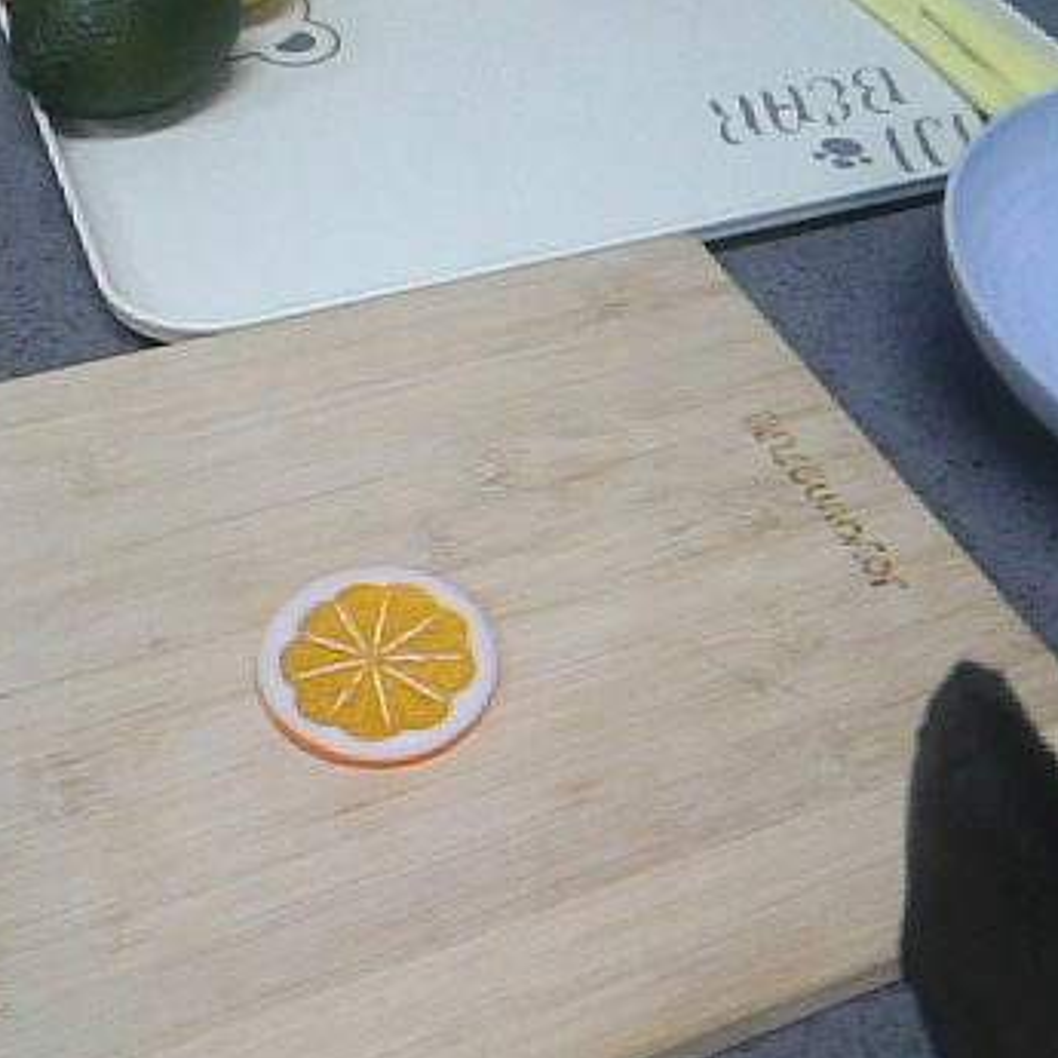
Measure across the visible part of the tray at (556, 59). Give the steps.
Real span ≈ 32.2 cm
Edges: (51, 152), (847, 2)
Span in pixels = √((847 − 51)² + (152 − 2)²) = 810 px
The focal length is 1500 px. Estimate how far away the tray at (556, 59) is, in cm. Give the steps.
Depth = focal length × real span ÷ span in pixels = 1500 × 32.2 ÷ 810 = 59.6 cm
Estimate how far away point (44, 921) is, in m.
0.309
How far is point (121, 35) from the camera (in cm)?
49.6
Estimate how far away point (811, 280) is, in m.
0.493
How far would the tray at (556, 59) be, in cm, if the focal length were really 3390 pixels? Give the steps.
Depth = focal length × real span ÷ span in pixels = 3390 × 32.2 ÷ 810 = 134.8 cm
